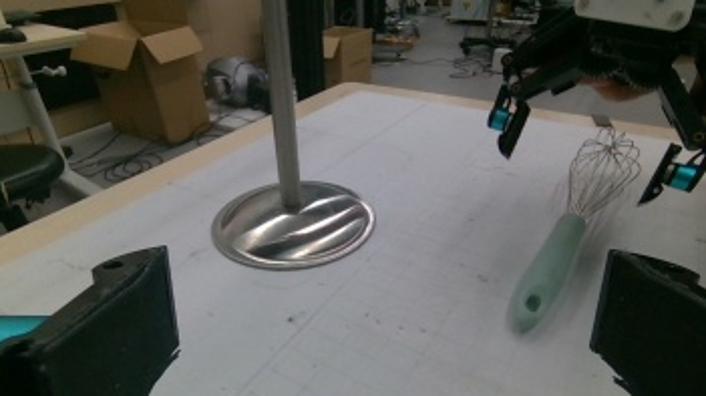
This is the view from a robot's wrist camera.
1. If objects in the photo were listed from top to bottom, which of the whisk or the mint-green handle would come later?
the mint-green handle
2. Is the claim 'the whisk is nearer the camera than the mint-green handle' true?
no
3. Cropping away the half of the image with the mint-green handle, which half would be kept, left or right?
left
